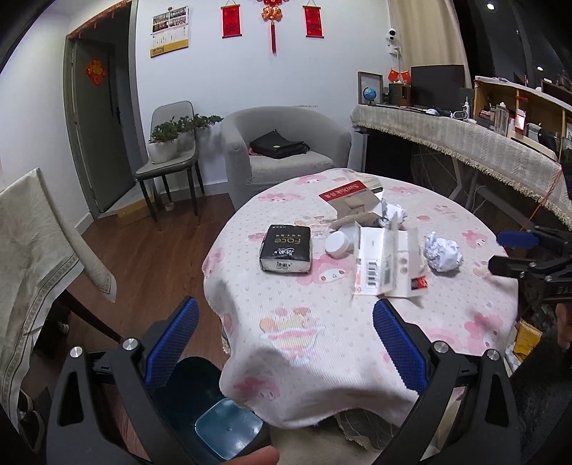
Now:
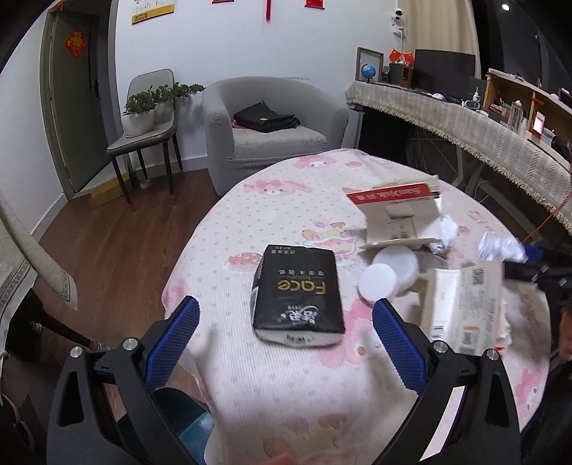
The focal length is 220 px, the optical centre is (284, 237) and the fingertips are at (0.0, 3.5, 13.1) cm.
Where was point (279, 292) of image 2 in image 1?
[274, 243]
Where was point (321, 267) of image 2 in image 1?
[300, 233]
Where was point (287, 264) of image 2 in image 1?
[280, 232]
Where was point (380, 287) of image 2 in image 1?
[336, 243]
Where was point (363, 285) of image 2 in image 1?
[327, 244]
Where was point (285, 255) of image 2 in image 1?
[280, 228]
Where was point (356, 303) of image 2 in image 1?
[324, 256]
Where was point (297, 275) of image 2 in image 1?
[285, 236]
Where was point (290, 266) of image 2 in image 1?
[282, 233]
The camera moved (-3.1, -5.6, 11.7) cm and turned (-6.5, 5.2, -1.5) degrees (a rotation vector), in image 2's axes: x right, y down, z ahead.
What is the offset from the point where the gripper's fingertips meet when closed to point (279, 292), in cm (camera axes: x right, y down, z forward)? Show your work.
Match in image 1: (274, 243)
Lens distortion: small
Corrected for the turn = (274, 243) rotated by (6.5, -5.2, 1.5) degrees = (254, 217)
Parallax in y = 217 - 292 = -75 px
Pixels from centre = 217 - 237 = -20 px
Depth = (focal length · move down - pixels from centre · move ahead) / parallax = (220 · (-5.6) - (-20) · 11.7) / (-75) = (-1232 - (-234)) / (-75) = -998 / (-75) = 13.3 cm
Right of the camera = (x - centre x) · depth / focal length = (279 - 284) · 13.3 / 220 = -0.3 cm
Down from the camera = (y - centre y) · depth / focal length = (292 - 237) · 13.3 / 220 = 3.3 cm
From the fingertips = (right, down, depth) - fingertips = (-0.3, 3.3, 13.3) - (0.0, 3.5, 13.1) = (-0.3, -0.2, 0.2) cm
If I closed now, would that point be between the fingertips? yes
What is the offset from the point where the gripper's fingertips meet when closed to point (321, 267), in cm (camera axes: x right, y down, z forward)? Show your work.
Match in image 1: (300, 233)
Lens distortion: small
Corrected for the turn = (300, 233) rotated by (6.5, -5.2, 1.5) degrees = (280, 208)
Parallax in y = 208 - 267 = -59 px
Pixels from centre = 208 - 237 = -29 px
Depth = (focal length · move down - pixels from centre · move ahead) / parallax = (220 · (-5.6) - (-29) · 11.7) / (-59) = (-1232 - (-339.3)) / (-59) = -892.7 / (-59) = 15.1 cm
Right of the camera = (x - centre x) · depth / focal length = (321 - 284) · 15.1 / 220 = 2.5 cm
Down from the camera = (y - centre y) · depth / focal length = (267 - 237) · 15.1 / 220 = 2.1 cm
From the fingertips = (right, down, depth) - fingertips = (2.5, 2.1, 15.1) - (0.0, 3.5, 13.1) = (2.5, -1.4, 2.0) cm
If I closed now, would that point be between the fingertips? no
